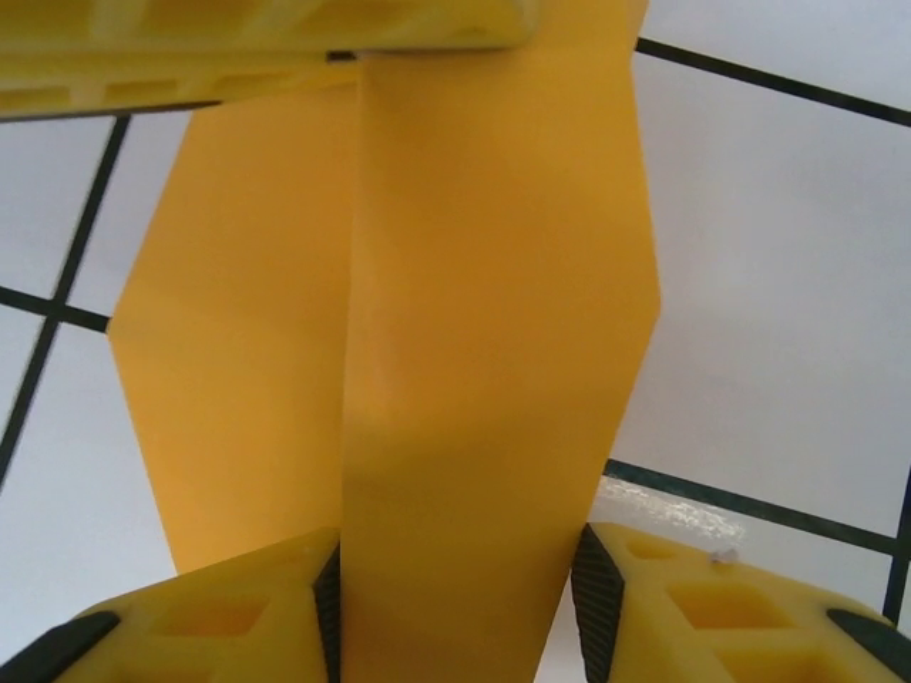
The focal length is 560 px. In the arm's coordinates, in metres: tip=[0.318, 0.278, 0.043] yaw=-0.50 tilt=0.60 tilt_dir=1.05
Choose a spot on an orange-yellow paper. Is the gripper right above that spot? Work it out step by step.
Orange-yellow paper: pixel (504, 281)
Going straight down, the gripper lands at: (467, 555)
Error right in the image ≈ 0.005 m
Error up in the image ≈ 0.040 m
Image right, in the arm's axes = (cos(yaw), sin(yaw)) = (cos(-0.50), sin(-0.50)) = (0.878, -0.479)
Image up, in the arm's axes = (-sin(yaw), cos(yaw)) = (0.479, 0.878)
Move = error right × image right + error up × image up = 0.005 × (0.878, -0.479) + 0.040 × (0.479, 0.878) = (0.024, 0.033) m
New position = tip + move = (0.318, 0.278) + (0.024, 0.033) = (0.342, 0.311) m
Distance to move = √(0.024² + 0.033²) = 0.041 m
Lined up (within 0.02 m)? 0.041 ≥ 0.02, so no
